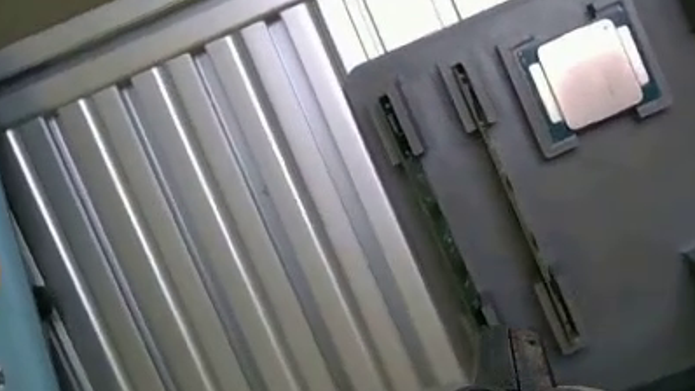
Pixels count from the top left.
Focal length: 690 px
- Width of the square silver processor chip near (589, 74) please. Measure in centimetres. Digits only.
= 4.9
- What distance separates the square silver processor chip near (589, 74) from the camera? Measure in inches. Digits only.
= 12.3
